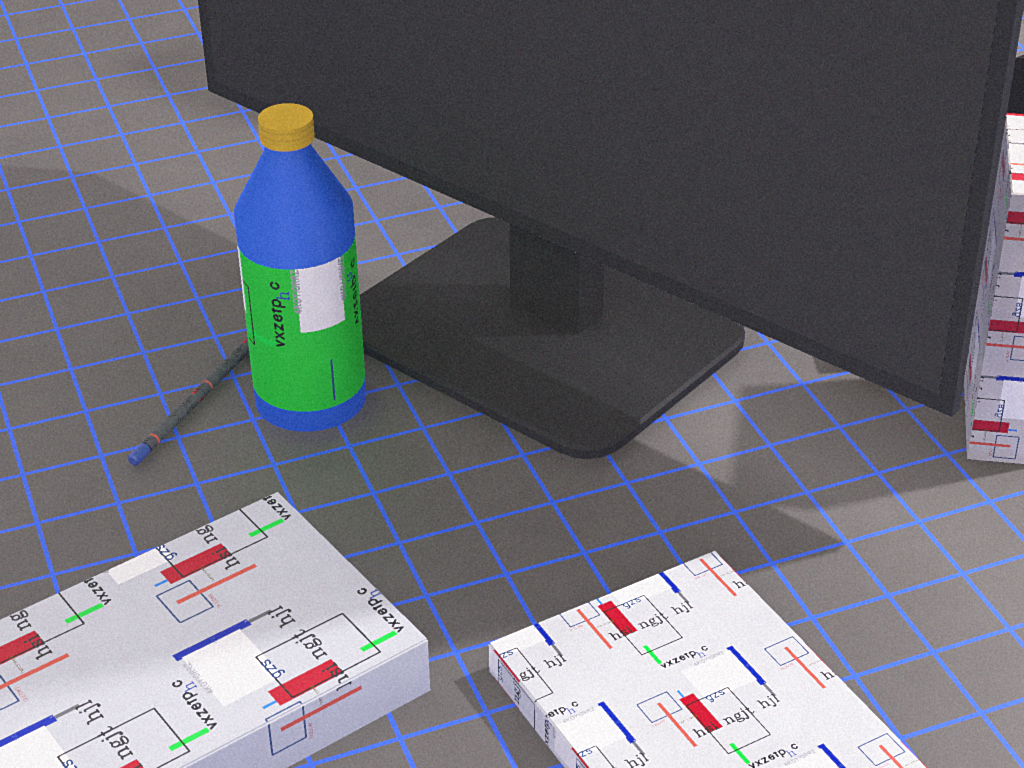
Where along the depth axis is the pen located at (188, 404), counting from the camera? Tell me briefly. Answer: Maybe 1.172 metres.
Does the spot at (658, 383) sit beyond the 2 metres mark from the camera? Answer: No
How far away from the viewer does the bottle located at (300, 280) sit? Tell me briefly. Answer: About 1.096 metres.
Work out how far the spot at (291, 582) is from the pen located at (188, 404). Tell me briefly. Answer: Around 0.206 metres, point to point.
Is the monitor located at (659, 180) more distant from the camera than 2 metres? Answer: No
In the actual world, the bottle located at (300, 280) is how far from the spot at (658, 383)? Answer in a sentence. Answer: It comes to 0.229 metres.
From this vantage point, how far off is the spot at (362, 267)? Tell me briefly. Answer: Around 1.299 metres.
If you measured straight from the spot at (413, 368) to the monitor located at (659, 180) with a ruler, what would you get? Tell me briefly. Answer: Roughly 0.202 metres.
